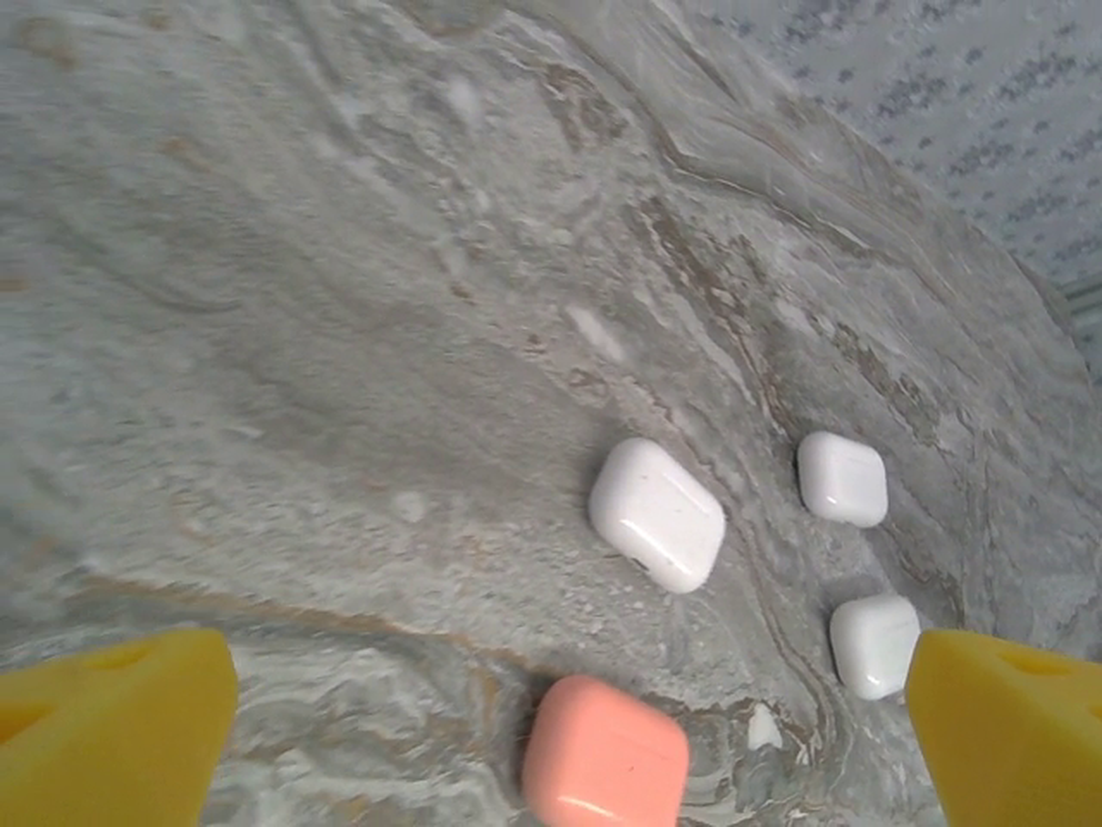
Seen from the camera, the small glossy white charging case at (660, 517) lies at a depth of 25 centimeters.
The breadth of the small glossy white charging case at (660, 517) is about 6 centimeters.
